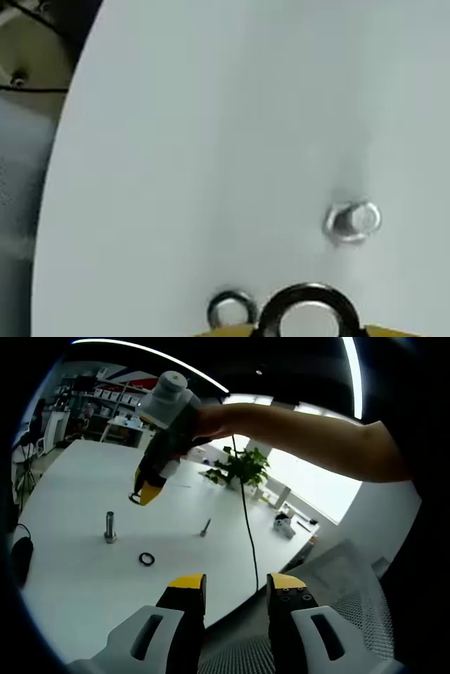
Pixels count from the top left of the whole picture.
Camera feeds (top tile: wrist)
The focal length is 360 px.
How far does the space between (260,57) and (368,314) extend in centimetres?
21.2

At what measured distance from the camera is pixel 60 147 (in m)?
0.294

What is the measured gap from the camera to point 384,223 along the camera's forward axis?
9.35 inches

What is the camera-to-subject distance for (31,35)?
1.375 meters

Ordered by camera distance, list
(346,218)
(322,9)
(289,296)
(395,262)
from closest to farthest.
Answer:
1. (289,296)
2. (346,218)
3. (395,262)
4. (322,9)

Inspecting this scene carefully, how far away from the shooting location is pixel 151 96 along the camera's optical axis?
0.947 feet

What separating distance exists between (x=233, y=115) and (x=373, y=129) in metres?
0.106

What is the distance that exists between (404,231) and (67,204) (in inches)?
10.43

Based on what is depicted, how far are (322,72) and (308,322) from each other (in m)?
0.188

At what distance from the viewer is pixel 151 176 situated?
0.274 metres

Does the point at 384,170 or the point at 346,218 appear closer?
the point at 346,218

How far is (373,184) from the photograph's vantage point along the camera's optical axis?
244 millimetres

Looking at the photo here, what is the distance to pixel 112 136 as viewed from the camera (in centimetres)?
28.7

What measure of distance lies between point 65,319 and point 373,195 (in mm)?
265

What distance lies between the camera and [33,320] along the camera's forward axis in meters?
0.267

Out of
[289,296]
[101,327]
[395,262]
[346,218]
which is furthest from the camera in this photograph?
[101,327]

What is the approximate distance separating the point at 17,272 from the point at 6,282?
17 millimetres

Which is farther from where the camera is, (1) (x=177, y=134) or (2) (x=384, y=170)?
(1) (x=177, y=134)

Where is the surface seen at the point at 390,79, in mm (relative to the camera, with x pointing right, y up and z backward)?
(129, 72, -258)

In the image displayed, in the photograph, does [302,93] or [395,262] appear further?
[302,93]

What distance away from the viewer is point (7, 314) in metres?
0.284

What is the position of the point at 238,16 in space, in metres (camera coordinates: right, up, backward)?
(0.008, 0.130, -0.292)

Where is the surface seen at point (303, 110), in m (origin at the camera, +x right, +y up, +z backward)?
(0.058, 0.044, -0.264)
